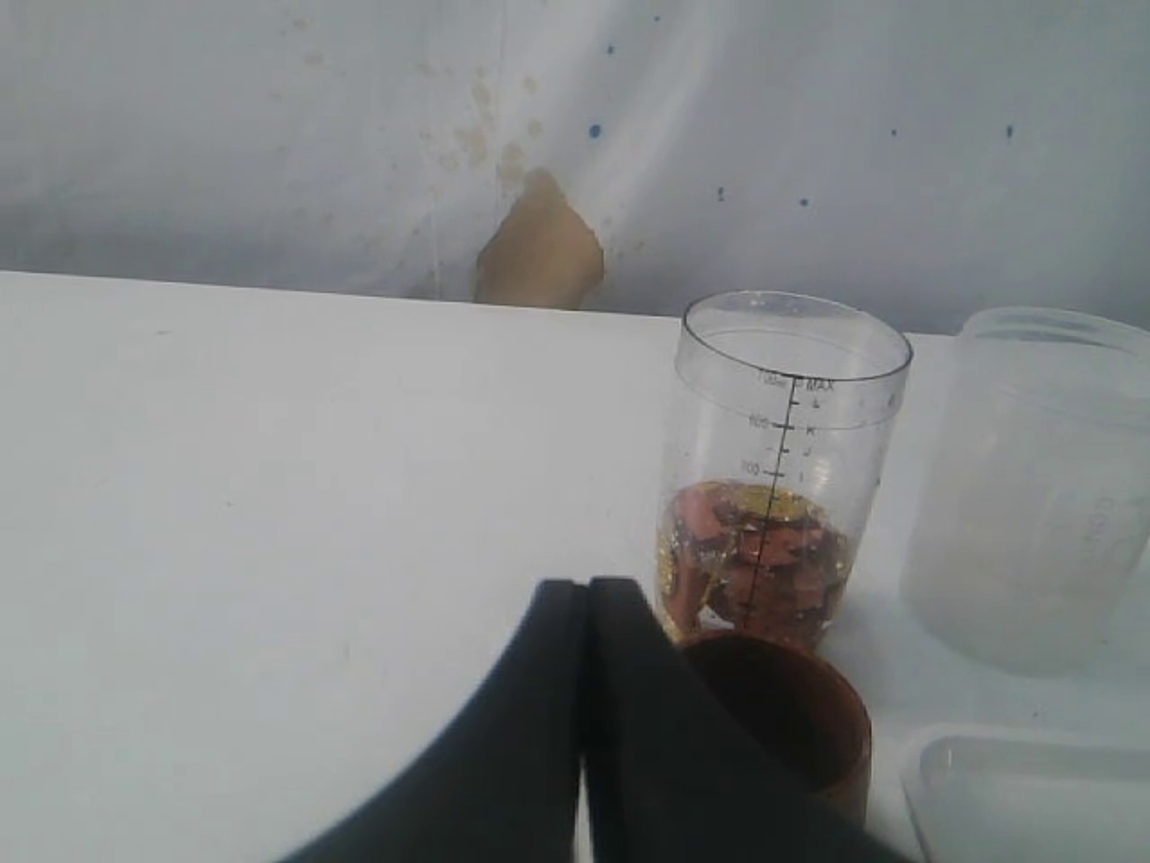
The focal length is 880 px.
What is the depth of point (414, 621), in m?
0.40
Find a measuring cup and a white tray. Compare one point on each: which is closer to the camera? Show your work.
Measuring cup: pixel (787, 385), depth ≈ 29.7 cm
White tray: pixel (996, 795), depth ≈ 33.4 cm
Compare the depths: 29.7 < 33.4
Closer: measuring cup
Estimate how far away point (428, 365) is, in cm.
63.1
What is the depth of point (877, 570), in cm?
45.8
